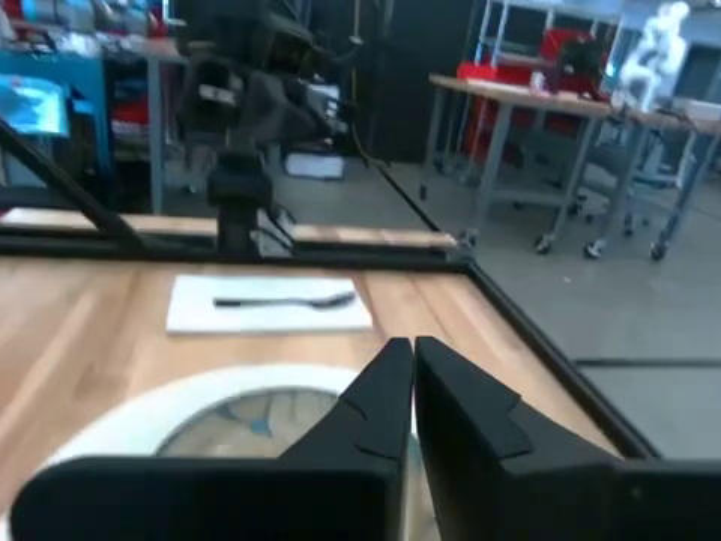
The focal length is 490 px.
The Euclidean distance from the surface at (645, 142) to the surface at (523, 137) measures 0.82 meters.
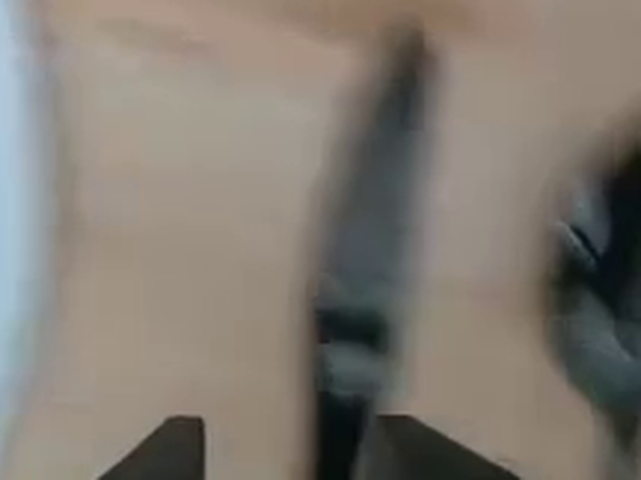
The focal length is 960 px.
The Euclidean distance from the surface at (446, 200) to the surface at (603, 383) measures 0.05 meters.
